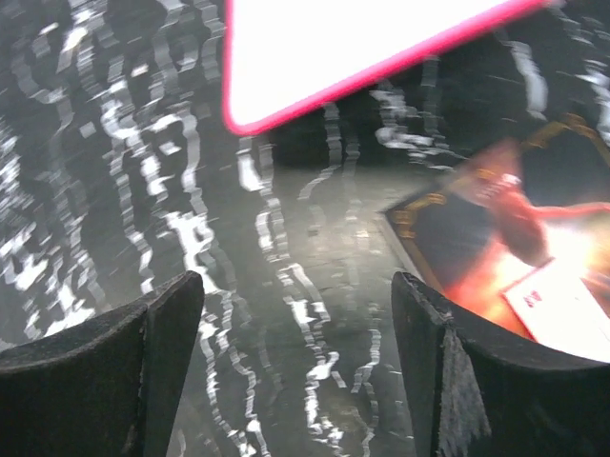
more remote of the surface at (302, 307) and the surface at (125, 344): the surface at (302, 307)
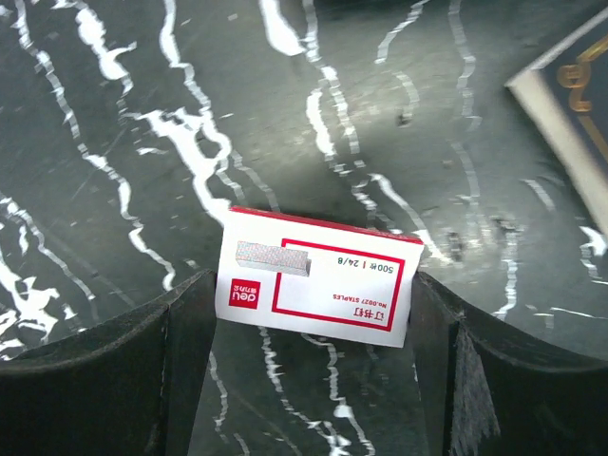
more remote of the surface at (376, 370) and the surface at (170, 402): the surface at (376, 370)
